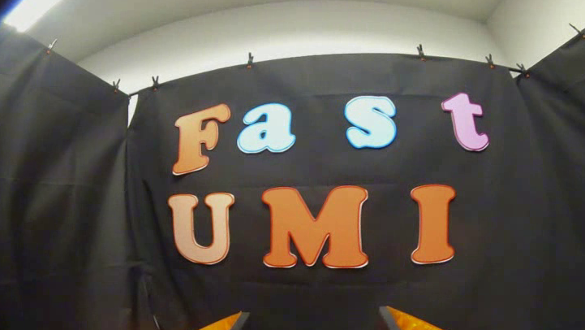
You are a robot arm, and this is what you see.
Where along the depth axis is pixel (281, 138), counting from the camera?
998 millimeters
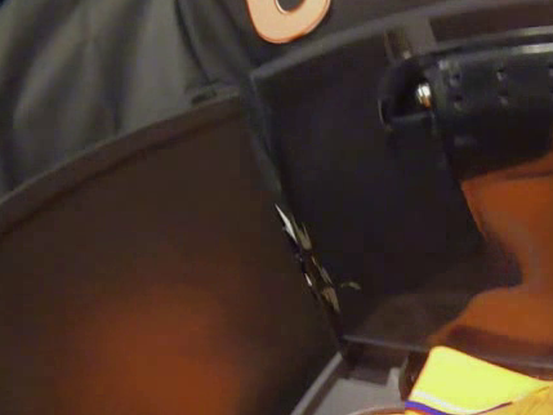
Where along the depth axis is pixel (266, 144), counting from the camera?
303 millimeters
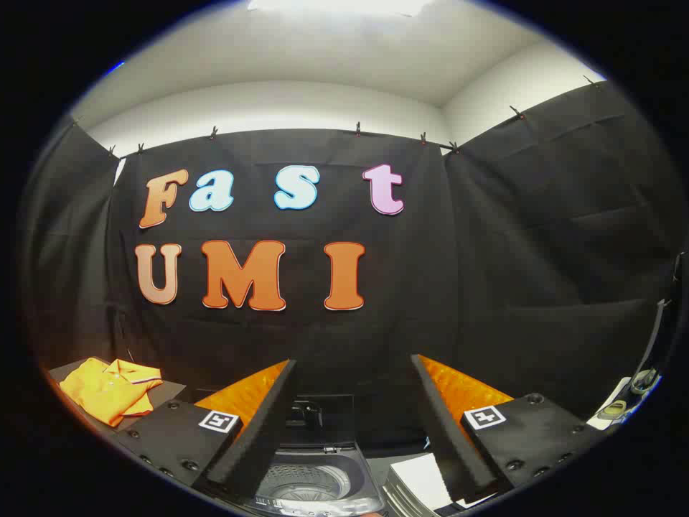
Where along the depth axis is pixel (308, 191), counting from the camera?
984 millimeters
